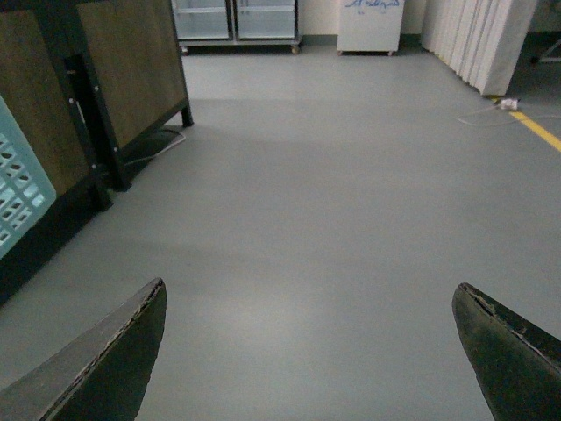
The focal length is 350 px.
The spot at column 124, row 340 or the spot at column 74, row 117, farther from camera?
the spot at column 74, row 117
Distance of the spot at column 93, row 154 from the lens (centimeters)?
approximately 108.7cm
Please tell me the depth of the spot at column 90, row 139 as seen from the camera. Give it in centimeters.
approximately 111.0cm
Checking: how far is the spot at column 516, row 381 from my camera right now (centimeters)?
approximately 7.6cm
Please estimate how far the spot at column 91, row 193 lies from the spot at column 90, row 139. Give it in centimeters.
approximately 17.1cm
